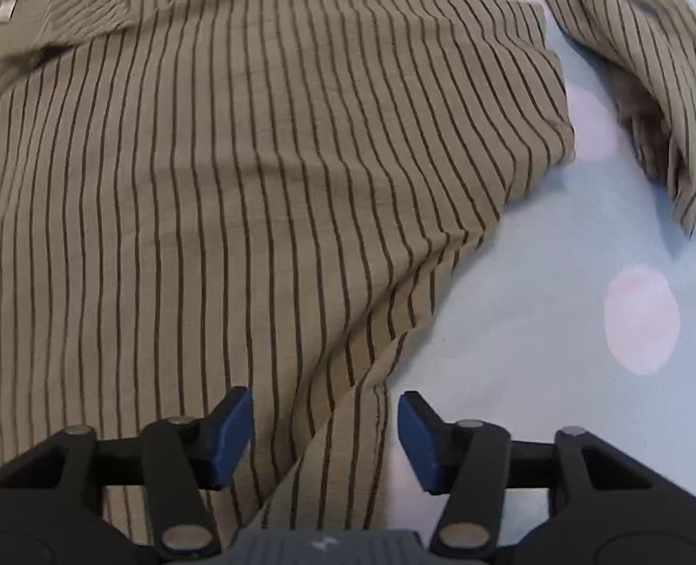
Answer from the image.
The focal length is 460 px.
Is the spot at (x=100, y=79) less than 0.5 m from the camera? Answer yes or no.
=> yes
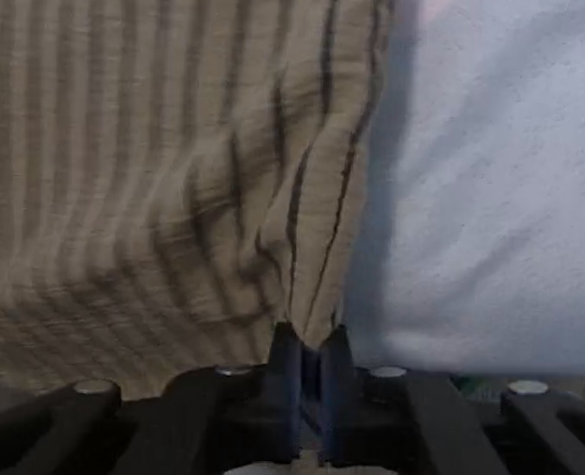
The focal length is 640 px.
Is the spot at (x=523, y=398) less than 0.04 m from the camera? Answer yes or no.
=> no
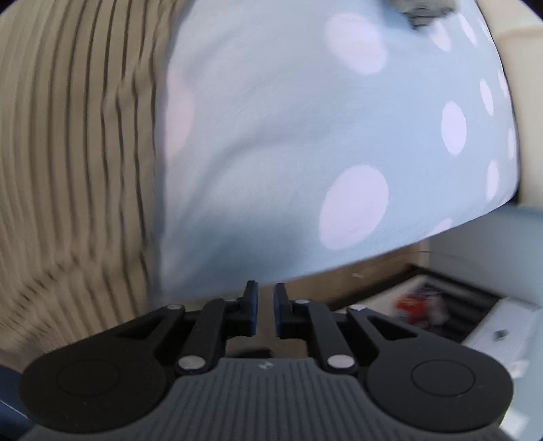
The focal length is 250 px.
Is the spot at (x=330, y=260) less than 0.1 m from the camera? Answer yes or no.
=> no
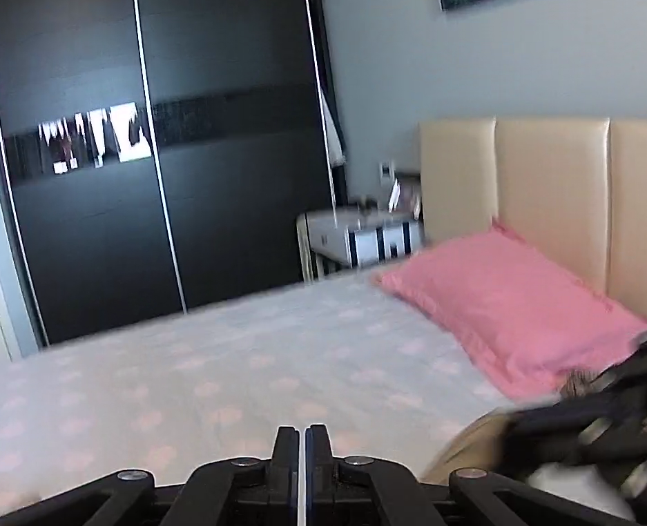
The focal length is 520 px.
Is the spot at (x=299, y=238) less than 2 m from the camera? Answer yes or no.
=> no
